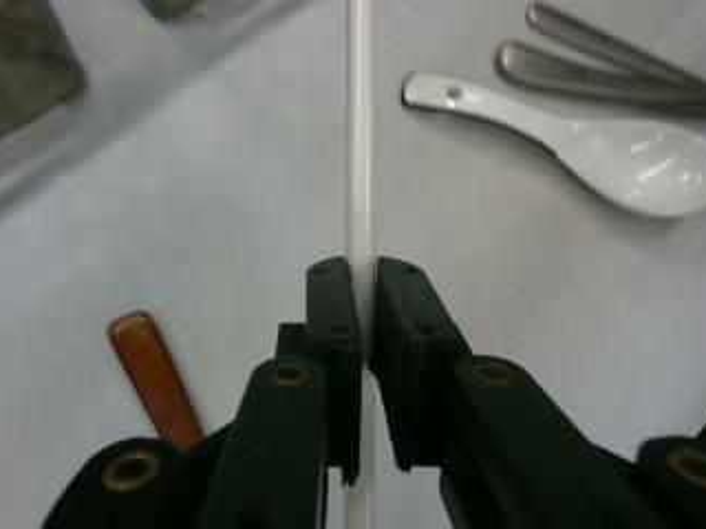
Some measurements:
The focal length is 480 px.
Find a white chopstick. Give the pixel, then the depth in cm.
(360, 166), 8.8 cm
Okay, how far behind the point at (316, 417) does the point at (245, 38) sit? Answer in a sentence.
The point at (245, 38) is farther by 13.1 cm.
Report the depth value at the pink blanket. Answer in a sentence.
This photo doesn't show any pink blanket.
